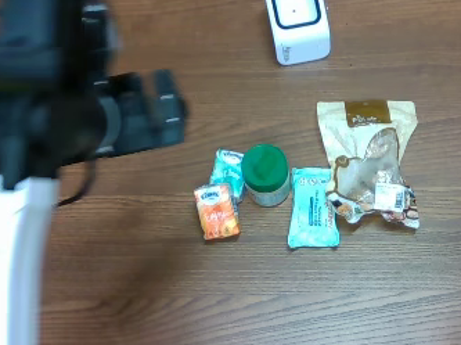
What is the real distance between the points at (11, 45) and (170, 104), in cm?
16.2
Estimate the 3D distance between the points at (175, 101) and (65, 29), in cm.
13.6
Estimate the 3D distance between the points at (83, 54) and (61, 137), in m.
0.090
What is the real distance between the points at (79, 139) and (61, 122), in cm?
3.1
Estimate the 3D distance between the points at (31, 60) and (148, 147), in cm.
14.8
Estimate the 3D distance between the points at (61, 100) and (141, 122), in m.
0.154
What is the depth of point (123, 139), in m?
0.555
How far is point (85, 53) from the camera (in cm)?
46.2
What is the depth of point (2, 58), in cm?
42.7
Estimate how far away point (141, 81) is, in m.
0.548
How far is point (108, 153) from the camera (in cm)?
55.7
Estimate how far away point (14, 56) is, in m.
0.427
